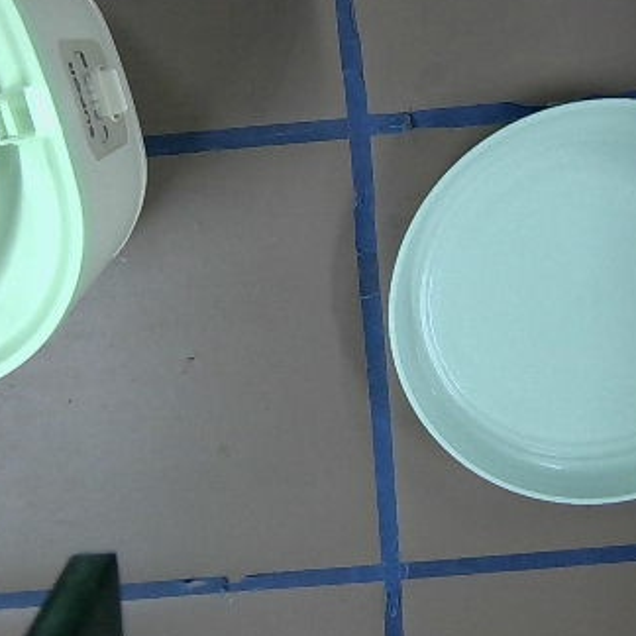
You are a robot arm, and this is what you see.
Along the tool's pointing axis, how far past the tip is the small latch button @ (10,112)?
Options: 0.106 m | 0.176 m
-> 0.106 m
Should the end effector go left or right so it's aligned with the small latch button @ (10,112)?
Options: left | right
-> left
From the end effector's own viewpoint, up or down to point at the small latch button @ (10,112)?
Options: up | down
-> up
